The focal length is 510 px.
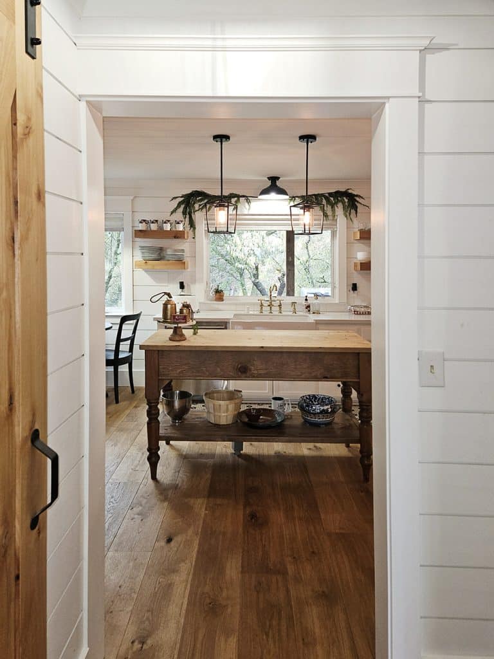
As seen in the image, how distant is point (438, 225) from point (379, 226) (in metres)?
0.18

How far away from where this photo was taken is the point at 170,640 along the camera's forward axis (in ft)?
6.39

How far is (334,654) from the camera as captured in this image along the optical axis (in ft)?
6.14

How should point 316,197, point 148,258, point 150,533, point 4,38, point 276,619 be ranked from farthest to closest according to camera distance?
point 148,258, point 316,197, point 150,533, point 276,619, point 4,38

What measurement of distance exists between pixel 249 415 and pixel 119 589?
158cm

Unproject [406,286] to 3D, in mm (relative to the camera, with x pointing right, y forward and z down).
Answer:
(502, 1610, -135)

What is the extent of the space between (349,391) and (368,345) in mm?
674

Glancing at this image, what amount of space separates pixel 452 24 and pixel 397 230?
0.68 meters

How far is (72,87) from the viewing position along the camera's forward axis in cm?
152

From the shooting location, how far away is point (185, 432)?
3.55 meters

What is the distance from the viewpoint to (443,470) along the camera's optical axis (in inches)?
65.6

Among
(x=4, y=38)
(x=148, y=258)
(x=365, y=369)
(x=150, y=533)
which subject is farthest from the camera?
(x=148, y=258)

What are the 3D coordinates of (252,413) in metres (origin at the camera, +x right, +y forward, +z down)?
(0.04, 3.65, 0.60)

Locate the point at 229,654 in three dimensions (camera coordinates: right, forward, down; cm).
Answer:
(-6, 187, 119)

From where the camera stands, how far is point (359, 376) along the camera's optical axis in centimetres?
338

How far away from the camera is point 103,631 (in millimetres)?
1839

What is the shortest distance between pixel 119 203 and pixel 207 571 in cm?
465

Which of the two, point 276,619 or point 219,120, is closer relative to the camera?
point 276,619

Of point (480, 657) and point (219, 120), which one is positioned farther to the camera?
point (219, 120)

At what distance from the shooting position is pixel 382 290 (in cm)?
167

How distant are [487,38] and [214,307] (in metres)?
4.67

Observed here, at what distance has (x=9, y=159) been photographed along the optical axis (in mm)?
1085

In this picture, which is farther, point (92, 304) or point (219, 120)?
point (219, 120)
